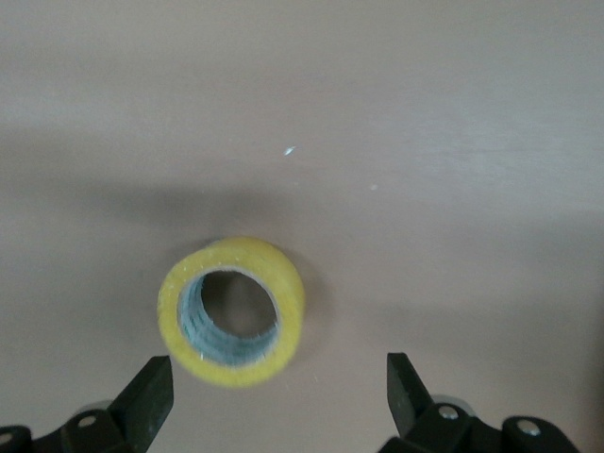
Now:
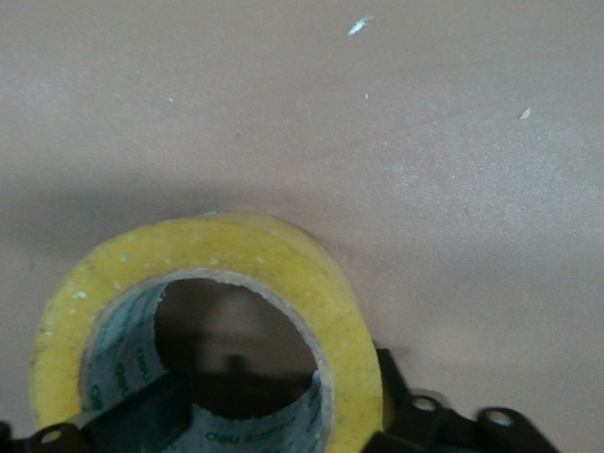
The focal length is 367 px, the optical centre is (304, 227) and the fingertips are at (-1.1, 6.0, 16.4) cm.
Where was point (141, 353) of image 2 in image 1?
[197, 310]
